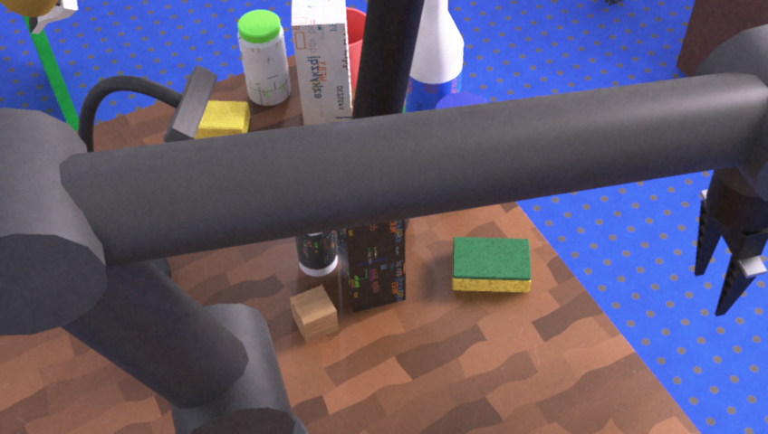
closer: the point at (60, 137) or the sponge at (491, 264): The point at (60, 137)
the sponge at (491, 264) to the cube at (314, 314) straight line: 0.23 m
camera depth of the point at (291, 43): 2.80 m
sensor-to-box at (321, 60) distance: 1.29 m
the point at (277, 41) depth estimate: 1.33 m
the point at (499, 226) z-depth: 1.26 m
